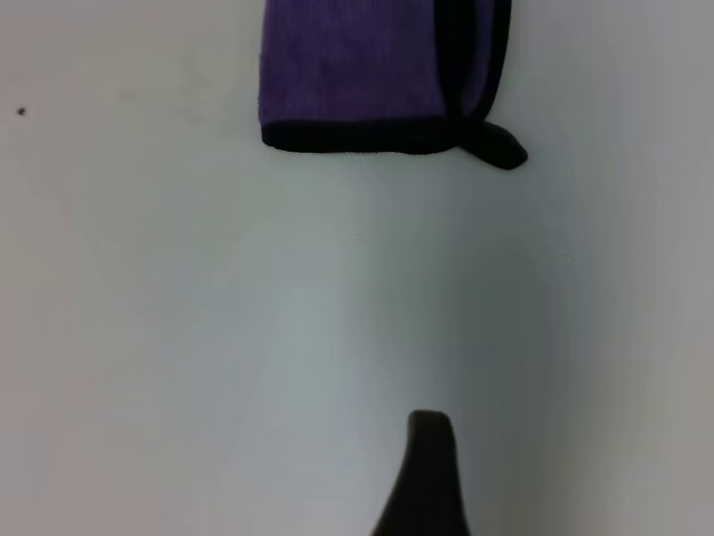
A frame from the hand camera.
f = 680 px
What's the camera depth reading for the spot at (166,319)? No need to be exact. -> roughly 341 mm
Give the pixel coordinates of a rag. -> (357,67)
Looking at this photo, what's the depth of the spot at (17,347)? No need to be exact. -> roughly 343 mm
